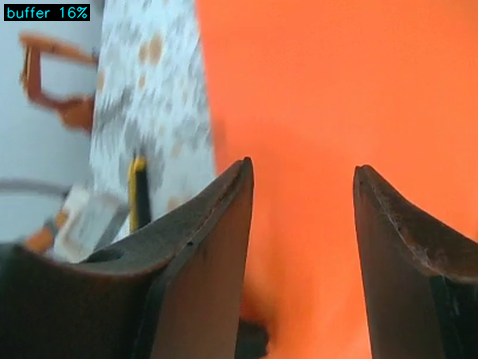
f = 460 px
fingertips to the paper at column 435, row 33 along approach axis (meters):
0.110
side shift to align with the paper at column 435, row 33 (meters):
right by 0.069
